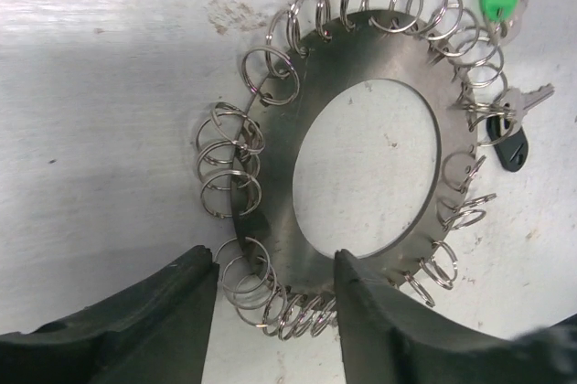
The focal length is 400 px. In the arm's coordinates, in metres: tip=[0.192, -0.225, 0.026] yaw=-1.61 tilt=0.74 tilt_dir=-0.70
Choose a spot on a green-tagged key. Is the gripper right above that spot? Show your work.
Green-tagged key: at (502, 8)
Going straight down, the gripper lands at: (251, 236)
Error right in the picture ≈ 0.132 m
Error up in the picture ≈ 0.096 m
Picture right, in the arm's axes = (cos(yaw), sin(yaw)) = (cos(-1.61), sin(-1.61)) = (-0.039, -0.999)
Picture up, in the arm's axes = (-sin(yaw), cos(yaw)) = (0.999, -0.039)
Move = error right * picture right + error up * picture up = 0.132 * (-0.039, -0.999) + 0.096 * (0.999, -0.039) = (0.091, -0.136) m
Target = tip + move = (0.192, -0.225) + (0.091, -0.136) = (0.283, -0.361) m
Distance to move = sqrt(0.091^2 + (-0.136)^2) = 0.164 m
Lined up (within 0.02 m)? 0.164 >= 0.02, so no
